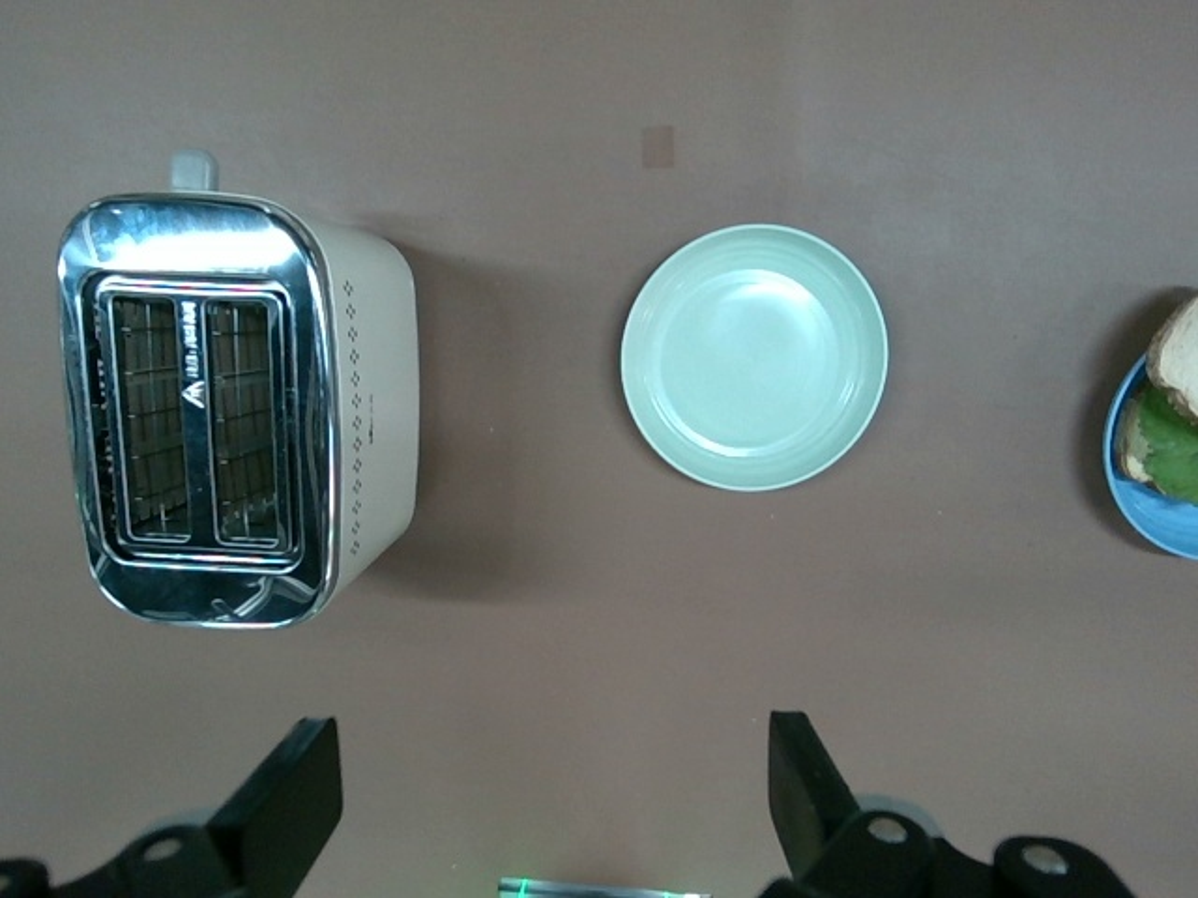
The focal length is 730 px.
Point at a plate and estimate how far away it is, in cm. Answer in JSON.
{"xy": [755, 354], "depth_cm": 55.7}
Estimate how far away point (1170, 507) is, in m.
0.57
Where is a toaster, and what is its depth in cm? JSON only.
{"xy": [238, 332], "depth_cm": 41.5}
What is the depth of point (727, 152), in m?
0.54
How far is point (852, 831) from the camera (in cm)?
10.6
